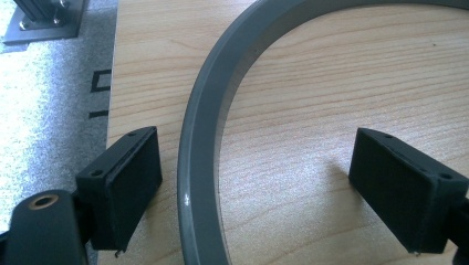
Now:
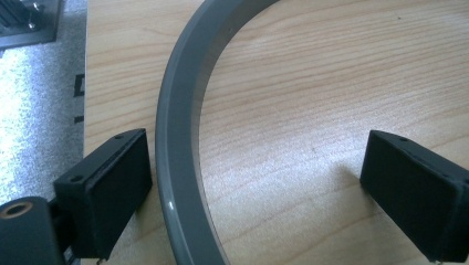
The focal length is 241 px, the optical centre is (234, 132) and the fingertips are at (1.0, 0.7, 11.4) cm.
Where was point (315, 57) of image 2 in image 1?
[344, 82]
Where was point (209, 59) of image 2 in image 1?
[239, 71]
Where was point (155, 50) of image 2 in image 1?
[181, 63]
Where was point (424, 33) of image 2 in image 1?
[460, 63]
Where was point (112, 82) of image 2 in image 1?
[137, 92]
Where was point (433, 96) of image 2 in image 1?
out of view
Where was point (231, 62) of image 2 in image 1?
[258, 81]
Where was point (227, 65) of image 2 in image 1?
[253, 84]
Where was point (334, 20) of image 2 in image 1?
[365, 43]
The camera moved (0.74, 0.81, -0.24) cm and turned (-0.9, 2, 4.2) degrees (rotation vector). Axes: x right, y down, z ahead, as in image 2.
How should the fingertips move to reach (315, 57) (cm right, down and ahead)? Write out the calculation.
Same point in image 1: (344, 82)
Lens distortion: small
Without the rotation = (344, 82) rotated by (0.9, -2, -4.2) degrees = (330, 71)
Disparity in x = 330 - 315 = 15 px
Pixels from centre = 330 - 234 = 96 px
Depth = (focal length × move right - pixels from centre × move ahead) / disparity = (241 × 0.74 - 96 × (-0.24)) / 15 = (178.34 - (-23.04)) / 15 = 201.38 / 15 = 13.4 cm
Right of the camera = (x - centre x) × depth / focal length = (315 - 234) × 13.4 / 241 = 4.5 cm
Down from the camera = (y - centre y) × depth / focal length = (57 - 132) × 13.4 / 241 = -4.2 cm
From the fingertips = (right, down, depth) - fingertips = (4.5, -4.2, 13.4) - (1.0, 0.7, 11.4) = (3.5, -4.9, 2.0) cm
Between the fingers? no
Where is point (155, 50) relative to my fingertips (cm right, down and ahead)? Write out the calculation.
Same point in image 1: (181, 63)
Lens distortion: small
Without the rotation = (181, 63) rotated by (0.9, -2, -4.2) degrees = (167, 63)
Disparity in y = 63 - 50 = 13 px
Pixels from centre = 63 - 132 = -69 px
Depth = (focal length × move down - pixels from centre × move ahead) / disparity = (241 × 0.81 - (-69) × (-0.24)) / 13 = (195.21 - 16.56) / 13 = 178.65 / 13 = 13.7 cm
Right of the camera = (x - centre x) × depth / focal length = (155 - 234) × 13.7 / 241 = -4.5 cm
Down from the camera = (y - centre y) × depth / focal length = (50 - 132) × 13.7 / 241 = -4.7 cm
From the fingertips = (right, down, depth) - fingertips = (-4.5, -4.7, 13.7) - (1.0, 0.7, 11.4) = (-5.5, -5.4, 2.3) cm
Between the fingers? no
